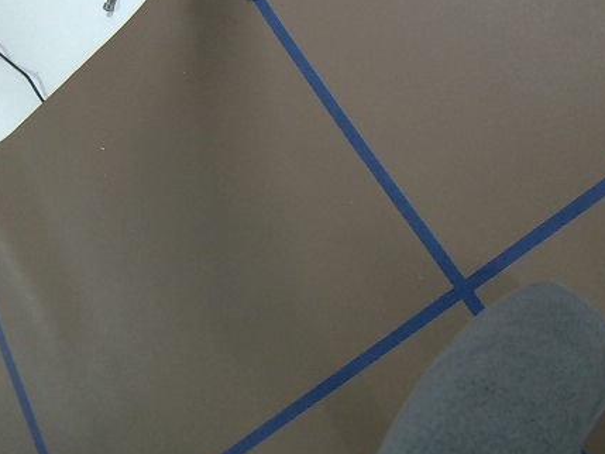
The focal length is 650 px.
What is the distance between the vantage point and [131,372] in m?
0.59

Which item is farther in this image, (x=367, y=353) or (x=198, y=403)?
(x=198, y=403)

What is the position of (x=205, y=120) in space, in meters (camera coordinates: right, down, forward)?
(-0.087, -0.096, 0.590)

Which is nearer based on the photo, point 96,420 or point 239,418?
point 239,418

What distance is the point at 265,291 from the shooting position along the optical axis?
0.54 metres

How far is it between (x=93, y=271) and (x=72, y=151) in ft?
0.41

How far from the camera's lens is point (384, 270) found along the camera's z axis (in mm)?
493

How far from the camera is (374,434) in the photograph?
0.48 m

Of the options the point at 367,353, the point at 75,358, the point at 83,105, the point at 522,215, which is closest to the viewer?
the point at 522,215

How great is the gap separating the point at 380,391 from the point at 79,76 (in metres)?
0.43

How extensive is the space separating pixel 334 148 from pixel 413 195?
79mm

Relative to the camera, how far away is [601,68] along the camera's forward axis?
1.440ft

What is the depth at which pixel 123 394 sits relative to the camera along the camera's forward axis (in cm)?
58.9

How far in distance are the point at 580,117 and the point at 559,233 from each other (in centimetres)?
8.3

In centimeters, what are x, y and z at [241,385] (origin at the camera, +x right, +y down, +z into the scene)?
(-4.8, 12.7, 53.6)

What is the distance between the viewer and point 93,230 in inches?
24.85

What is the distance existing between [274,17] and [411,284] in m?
0.27

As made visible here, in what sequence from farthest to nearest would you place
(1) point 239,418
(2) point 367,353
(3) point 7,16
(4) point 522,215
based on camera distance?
(3) point 7,16
(1) point 239,418
(2) point 367,353
(4) point 522,215

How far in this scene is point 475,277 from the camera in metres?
0.46

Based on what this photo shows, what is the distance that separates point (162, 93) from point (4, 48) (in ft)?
1.29

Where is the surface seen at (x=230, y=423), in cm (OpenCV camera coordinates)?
(-5.7, 15.7, 53.6)

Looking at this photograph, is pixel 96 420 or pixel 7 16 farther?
pixel 7 16

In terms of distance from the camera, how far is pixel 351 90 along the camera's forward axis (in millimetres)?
526
